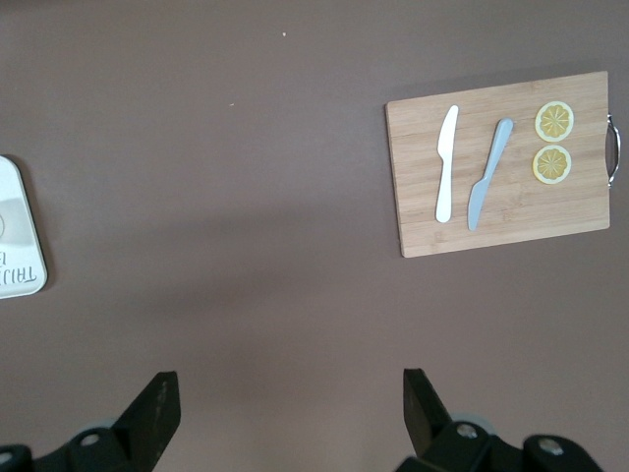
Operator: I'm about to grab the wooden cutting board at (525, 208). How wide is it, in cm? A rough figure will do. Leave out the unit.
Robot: 33
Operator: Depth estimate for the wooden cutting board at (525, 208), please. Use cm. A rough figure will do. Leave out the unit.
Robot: 59
